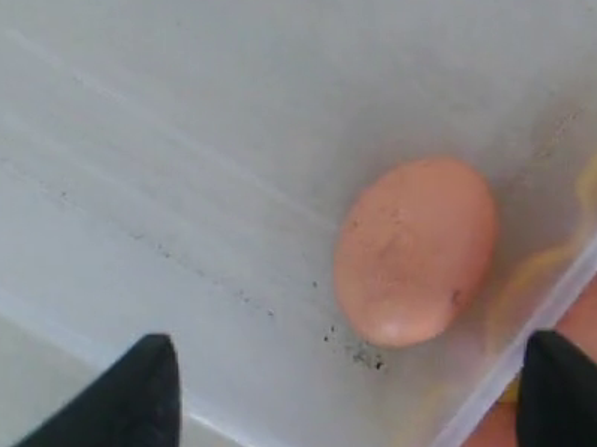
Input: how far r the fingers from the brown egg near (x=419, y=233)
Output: Close to 72 mm.
